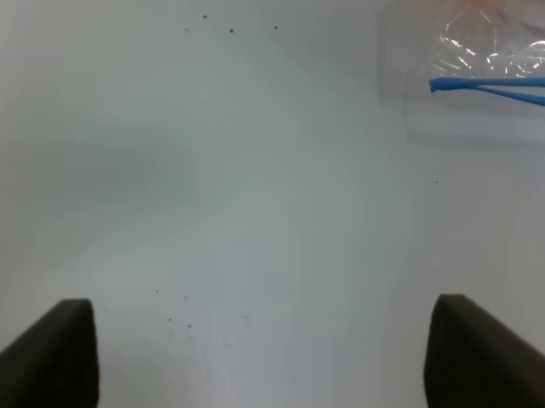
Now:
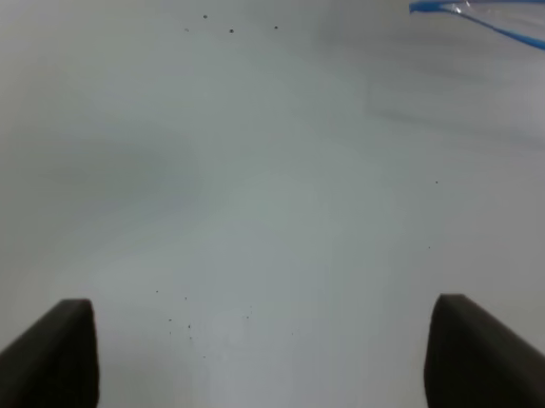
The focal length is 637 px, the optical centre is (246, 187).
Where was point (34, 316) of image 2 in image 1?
[33, 315]
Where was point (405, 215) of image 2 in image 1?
[405, 216]
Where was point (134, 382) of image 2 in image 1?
[133, 381]
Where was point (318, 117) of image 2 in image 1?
[318, 117]
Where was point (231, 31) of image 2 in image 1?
[231, 30]
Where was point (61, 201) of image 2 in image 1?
[61, 201]
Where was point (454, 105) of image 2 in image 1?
[454, 106]
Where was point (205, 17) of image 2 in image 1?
[205, 17]
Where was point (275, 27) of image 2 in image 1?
[275, 28]
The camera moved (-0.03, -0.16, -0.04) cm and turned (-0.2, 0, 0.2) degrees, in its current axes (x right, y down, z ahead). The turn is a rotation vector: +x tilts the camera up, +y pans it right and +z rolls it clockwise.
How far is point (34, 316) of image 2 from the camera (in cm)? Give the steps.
Match in image 1: (33, 315)
Lens distortion: small
Without the rotation = (33, 315) rotated by (0.2, 0, -0.2) degrees = (34, 313)
Shift in y = 313 − 316 = -3 px, too small to triangulate
Estimated depth ≈ 36.0 cm
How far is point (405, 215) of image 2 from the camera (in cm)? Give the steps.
Match in image 1: (405, 216)
Lens distortion: small
Without the rotation = (405, 216) rotated by (0.2, 0, -0.2) degrees = (405, 213)
Shift in y = 213 − 215 = -2 px, too small to triangulate
Estimated depth ≈ 41.3 cm
